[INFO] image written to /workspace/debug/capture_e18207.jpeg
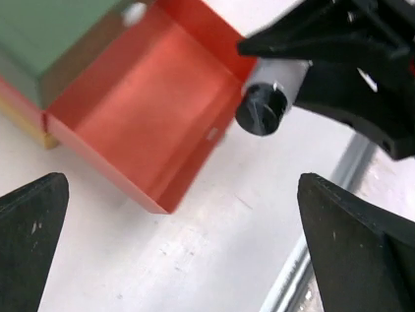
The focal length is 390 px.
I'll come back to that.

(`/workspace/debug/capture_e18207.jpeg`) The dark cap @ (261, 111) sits 24 centimetres from the camera.
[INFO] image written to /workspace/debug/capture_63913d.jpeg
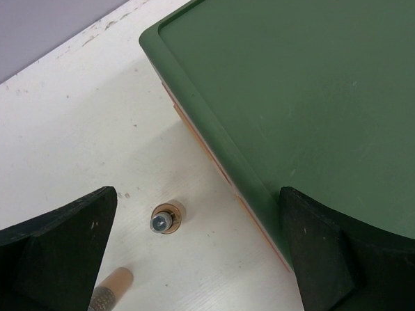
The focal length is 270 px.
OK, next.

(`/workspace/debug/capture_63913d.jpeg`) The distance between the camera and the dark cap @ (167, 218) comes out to 29 centimetres.
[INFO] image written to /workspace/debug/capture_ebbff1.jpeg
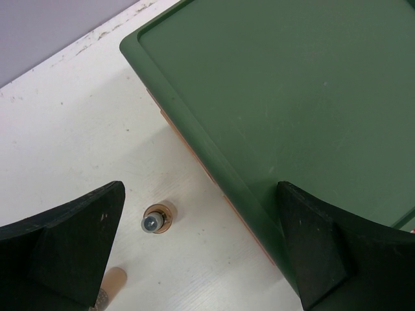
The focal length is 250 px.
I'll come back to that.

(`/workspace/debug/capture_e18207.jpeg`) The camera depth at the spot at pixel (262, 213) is 49 centimetres.
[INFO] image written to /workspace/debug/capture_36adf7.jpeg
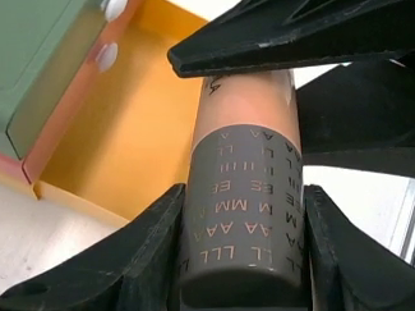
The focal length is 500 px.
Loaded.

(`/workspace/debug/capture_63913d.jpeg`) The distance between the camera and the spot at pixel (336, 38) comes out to 16 centimetres.
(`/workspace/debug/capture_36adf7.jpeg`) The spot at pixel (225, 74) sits 15 centimetres from the camera.
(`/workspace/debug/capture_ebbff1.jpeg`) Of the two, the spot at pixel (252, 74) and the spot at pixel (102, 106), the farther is the spot at pixel (102, 106).
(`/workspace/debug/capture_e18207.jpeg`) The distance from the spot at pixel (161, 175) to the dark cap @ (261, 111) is 16 centimetres.
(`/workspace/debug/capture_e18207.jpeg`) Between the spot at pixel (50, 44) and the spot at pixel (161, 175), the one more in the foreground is the spot at pixel (50, 44).
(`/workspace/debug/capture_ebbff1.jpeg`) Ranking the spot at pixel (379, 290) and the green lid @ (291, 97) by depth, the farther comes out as the green lid @ (291, 97).
